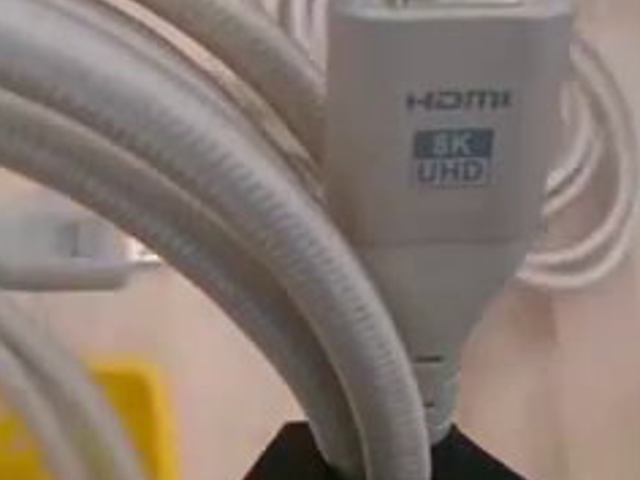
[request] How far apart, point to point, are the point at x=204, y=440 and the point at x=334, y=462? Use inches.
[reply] Roughly 6in.
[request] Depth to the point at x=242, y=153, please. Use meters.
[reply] 0.07m or so.
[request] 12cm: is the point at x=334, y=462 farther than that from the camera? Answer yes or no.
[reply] No.
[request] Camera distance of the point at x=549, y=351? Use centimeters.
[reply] Estimated at 31cm.
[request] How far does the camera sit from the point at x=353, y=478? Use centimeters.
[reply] It's 9cm away.
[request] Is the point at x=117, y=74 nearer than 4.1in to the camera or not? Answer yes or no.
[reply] Yes.
